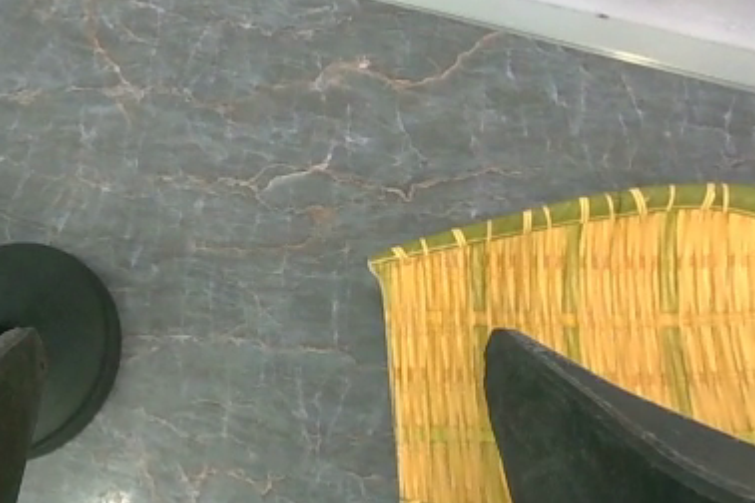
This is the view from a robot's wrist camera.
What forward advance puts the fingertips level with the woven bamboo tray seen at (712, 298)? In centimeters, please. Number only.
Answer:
12.8
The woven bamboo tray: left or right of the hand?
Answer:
right
